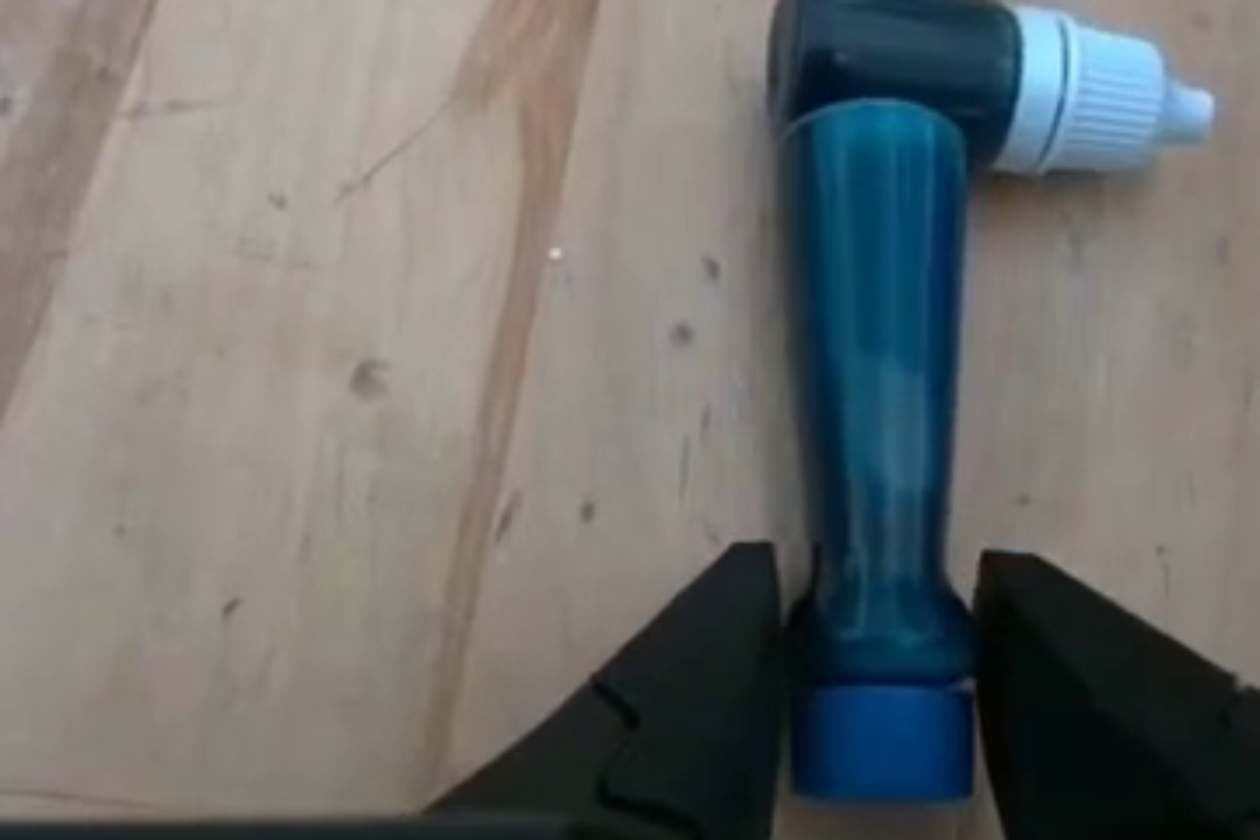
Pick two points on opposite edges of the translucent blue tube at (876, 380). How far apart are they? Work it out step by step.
Physical size ≈ 6.2 cm
Opposite edges: (872, 99), (882, 799)
Size in the image = √((882 - 872)² + (799 - 99)²) = 700 px
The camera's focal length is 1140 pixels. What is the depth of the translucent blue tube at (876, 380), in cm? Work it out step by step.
Depth = focal length × physical size / size in the image = 1140 × 6.2 / 700 = 10.1 cm
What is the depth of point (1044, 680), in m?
0.083
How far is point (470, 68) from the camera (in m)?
0.127
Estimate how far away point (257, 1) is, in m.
0.126
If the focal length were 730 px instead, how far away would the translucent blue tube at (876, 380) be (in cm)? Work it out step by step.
Depth = focal length × physical size / size in the image = 730 × 6.2 / 700 = 6.5 cm
